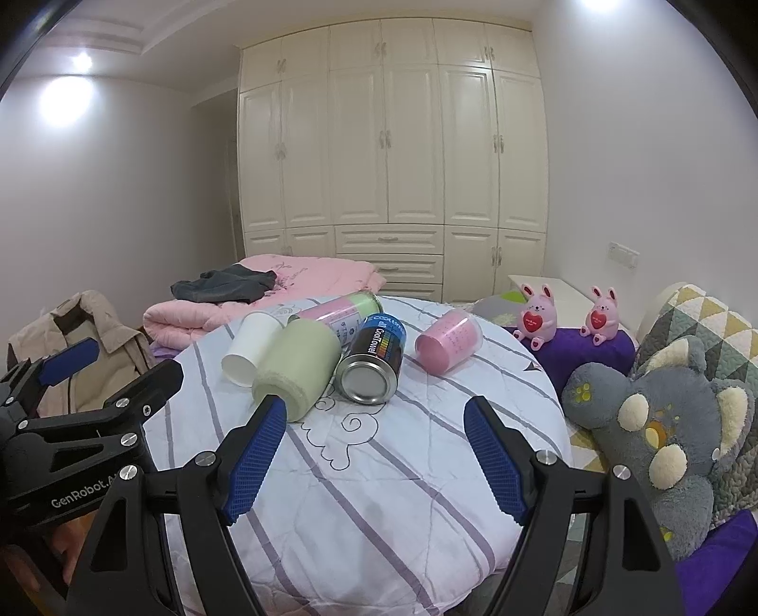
quick one: in the image, would the white paper cup @ <259, 330> go down or up to get to the striped cloth @ <374, 514>?
down

To get the striped cloth @ <374, 514> over to the pink cup @ <454, 336>, would it have to move closer to the camera or farther from the camera?
farther

If the white paper cup @ <259, 330> is the reference, is the striped cloth @ <374, 514> farther from the camera or closer?
closer

The pink cup @ <454, 336> is the destination. Which way should the white paper cup @ <259, 330> be pushed: left or right?
right

Is the pink cup @ <454, 336> too wide for the fingers, given they open to 4 cm? Answer yes or no.
Yes.

Compared to the white paper cup @ <259, 330>, does the striped cloth @ <374, 514> lie to the left or the right in this wrist-camera image?
right

With the pink cup @ <454, 336> as the fixed target, is the striped cloth @ <374, 514> moved down or up in the image?
up

